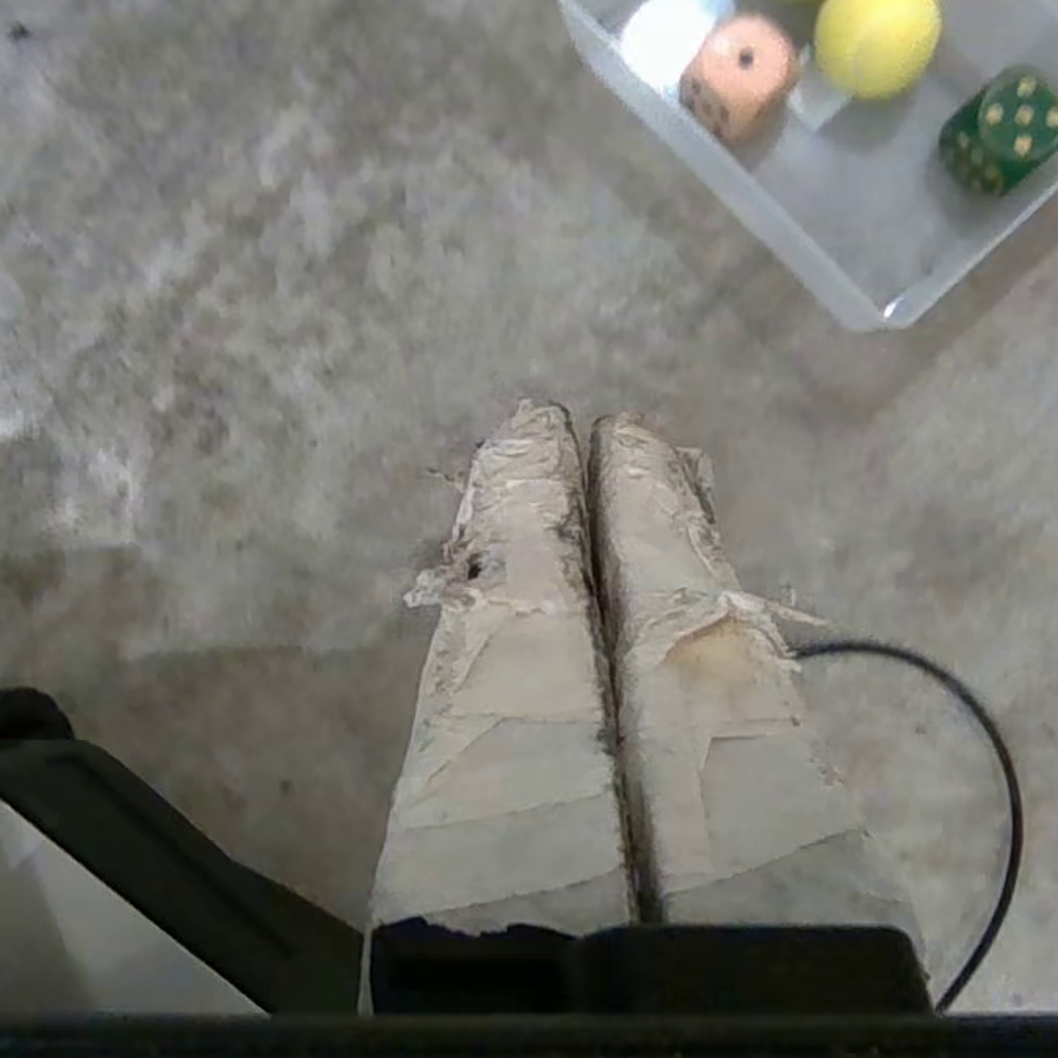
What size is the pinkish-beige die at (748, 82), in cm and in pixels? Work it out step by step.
Actual size ≈ 5.5 cm
Opposite edges: (704, 42), (778, 109)
Size in the image = √((778 − 704)² + (109 − 42)²) = 100 px
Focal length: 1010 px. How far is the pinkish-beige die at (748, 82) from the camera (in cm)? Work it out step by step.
Depth = focal length × actual size ÷ size in the image = 1010 × 5.5 ÷ 100 = 55.5 cm
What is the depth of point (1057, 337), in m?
0.580
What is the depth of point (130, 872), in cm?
37.4
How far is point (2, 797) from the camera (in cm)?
36.0
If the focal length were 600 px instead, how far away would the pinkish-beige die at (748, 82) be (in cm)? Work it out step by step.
Depth = focal length × actual size ÷ size in the image = 600 × 5.5 ÷ 100 = 33.0 cm
